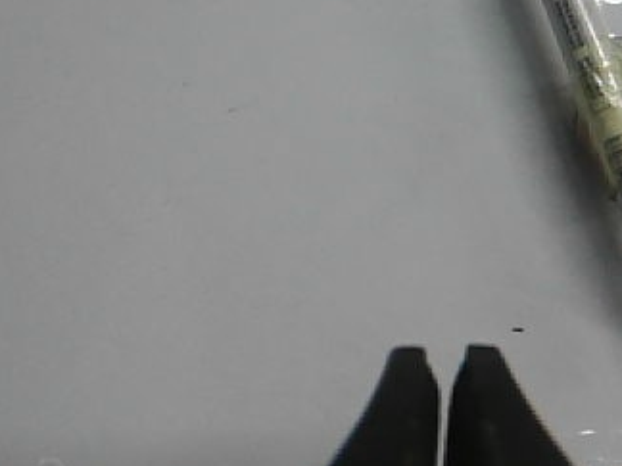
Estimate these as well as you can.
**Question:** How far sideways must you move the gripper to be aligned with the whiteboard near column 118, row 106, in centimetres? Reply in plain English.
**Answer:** Measured sideways from the fingers, the position of the whiteboard near column 118, row 106 is 9.8 cm left.

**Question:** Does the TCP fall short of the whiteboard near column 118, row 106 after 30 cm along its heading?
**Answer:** nope

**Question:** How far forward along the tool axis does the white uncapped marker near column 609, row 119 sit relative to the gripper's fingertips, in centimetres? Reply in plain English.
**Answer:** The approach-axis offset between the TCP and the white uncapped marker near column 609, row 119 is 15.5 cm.

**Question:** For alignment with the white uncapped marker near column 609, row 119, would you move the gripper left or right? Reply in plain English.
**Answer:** Relative to my fingers, the white uncapped marker near column 609, row 119 is on my right.

